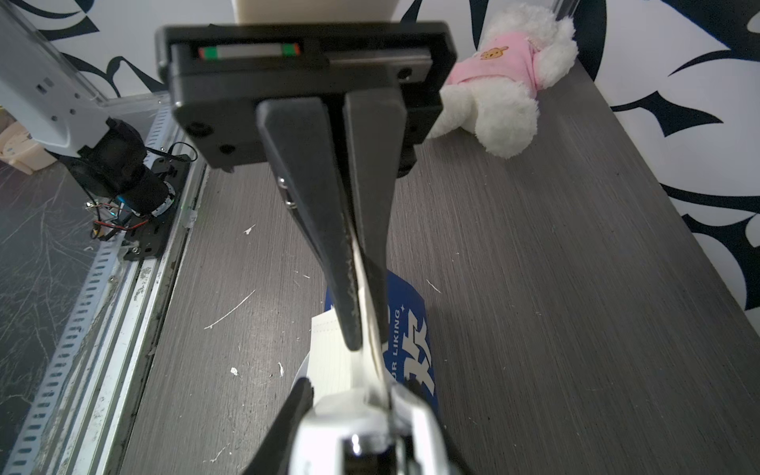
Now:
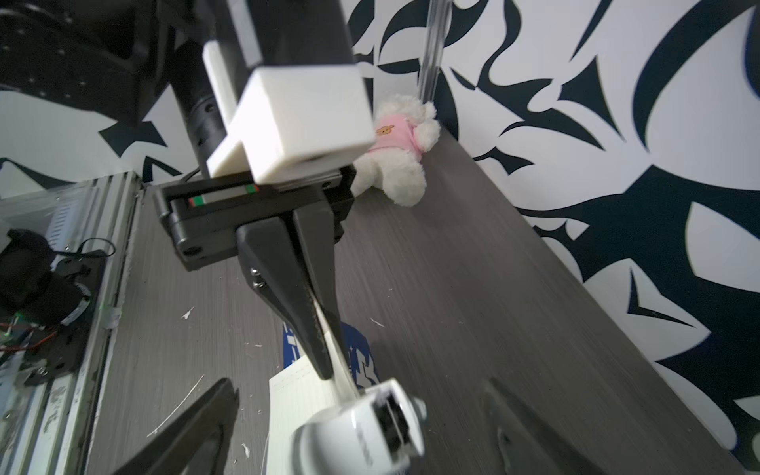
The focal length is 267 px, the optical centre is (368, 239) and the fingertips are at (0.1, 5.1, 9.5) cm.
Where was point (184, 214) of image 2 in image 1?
[186, 67]
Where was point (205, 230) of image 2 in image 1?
[211, 97]
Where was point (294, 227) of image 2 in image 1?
[342, 121]
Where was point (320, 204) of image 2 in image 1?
[388, 93]
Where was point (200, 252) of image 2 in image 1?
[211, 135]
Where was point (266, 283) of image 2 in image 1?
[294, 201]
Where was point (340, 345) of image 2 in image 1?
[376, 309]
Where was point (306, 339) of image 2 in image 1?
[334, 291]
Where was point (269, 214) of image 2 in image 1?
[307, 92]
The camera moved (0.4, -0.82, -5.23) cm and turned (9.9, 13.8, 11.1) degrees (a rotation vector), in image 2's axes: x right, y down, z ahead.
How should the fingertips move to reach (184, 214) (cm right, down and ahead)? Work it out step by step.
Same point in image 1: (186, 67)
Lens distortion: small
Without the rotation = (186, 67) rotated by (-9.9, -13.8, -11.1) degrees = (63, 143)
Disparity in x = 63 − 184 = -121 px
Pixels from centre = 63 − 368 = -305 px
Depth = (focal length × move right − pixels from centre × move ahead) / disparity = (267 × 0.4 − (-305) × (-5.23)) / (-121) = (106.8 − 1595.15) / (-121) = -1488.35 / (-121) = 12.3 cm
Right of the camera = (x − centre x) × depth / focal length = (184 − 368) × 12.3 / 267 = -8.5 cm
Down from the camera = (y − centre y) × depth / focal length = (214 − 239) × 12.3 / 267 = -1.2 cm
From the fingertips = (right, down, depth) − fingertips = (-8.5, -1.2, 12.3) − (0.1, 5.1, 9.5) = (-8.6, -6.3, 2.8) cm
Between the fingers? no
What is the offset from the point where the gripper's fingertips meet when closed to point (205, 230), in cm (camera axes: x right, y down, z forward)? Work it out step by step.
Same point in image 1: (211, 97)
Lens distortion: small
Without the rotation = (211, 97) rotated by (-9.9, -13.8, -11.1) degrees = (99, 172)
Disparity in x = 99 − 205 = -106 px
Pixels from centre = 99 − 368 = -269 px
Depth = (focal length × move right − pixels from centre × move ahead) / disparity = (267 × 0.4 − (-269) × (-5.23)) / (-106) = (106.8 − 1406.87) / (-106) = -1300.07 / (-106) = 12.3 cm
Right of the camera = (x − centre x) × depth / focal length = (205 − 368) × 12.3 / 267 = -7.5 cm
Down from the camera = (y − centre y) × depth / focal length = (230 − 239) × 12.3 / 267 = -0.4 cm
From the fingertips = (right, down, depth) − fingertips = (-7.5, -0.4, 12.3) − (0.1, 5.1, 9.5) = (-7.6, -5.5, 2.8) cm
Between the fingers? no
